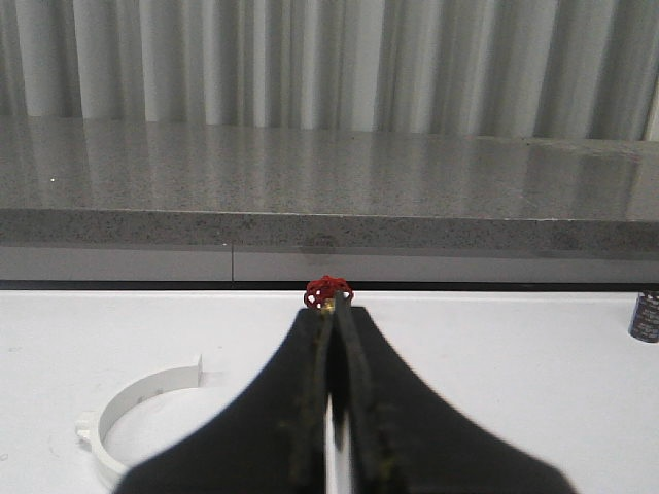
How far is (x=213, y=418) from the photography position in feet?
0.24

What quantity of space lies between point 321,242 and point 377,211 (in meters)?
0.07

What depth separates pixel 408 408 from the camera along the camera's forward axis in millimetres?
76

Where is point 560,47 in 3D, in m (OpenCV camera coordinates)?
(0.507, -0.389, 1.122)

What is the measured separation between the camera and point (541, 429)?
0.40 meters

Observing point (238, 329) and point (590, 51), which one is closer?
point (238, 329)

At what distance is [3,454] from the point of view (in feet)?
1.15

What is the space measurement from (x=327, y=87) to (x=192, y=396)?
820 mm

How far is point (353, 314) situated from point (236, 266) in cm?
48.9

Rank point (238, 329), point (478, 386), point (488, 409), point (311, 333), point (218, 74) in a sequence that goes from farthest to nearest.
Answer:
point (218, 74), point (238, 329), point (478, 386), point (488, 409), point (311, 333)

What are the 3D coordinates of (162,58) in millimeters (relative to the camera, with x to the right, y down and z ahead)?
(-351, -347, 1060)

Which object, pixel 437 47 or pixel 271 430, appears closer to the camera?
pixel 271 430

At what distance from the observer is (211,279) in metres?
0.60

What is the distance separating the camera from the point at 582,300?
0.61m

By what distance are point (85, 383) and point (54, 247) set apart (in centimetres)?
20.5

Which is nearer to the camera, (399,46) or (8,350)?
(8,350)

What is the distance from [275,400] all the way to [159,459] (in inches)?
0.84

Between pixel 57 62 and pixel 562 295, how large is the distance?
106.7cm

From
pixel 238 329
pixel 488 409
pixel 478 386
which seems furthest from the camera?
pixel 238 329

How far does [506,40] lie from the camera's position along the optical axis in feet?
3.65

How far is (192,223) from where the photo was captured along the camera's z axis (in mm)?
558

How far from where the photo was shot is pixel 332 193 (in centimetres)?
64.3

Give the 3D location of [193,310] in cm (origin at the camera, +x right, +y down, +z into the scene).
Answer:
(-14.8, 9.3, 54.6)
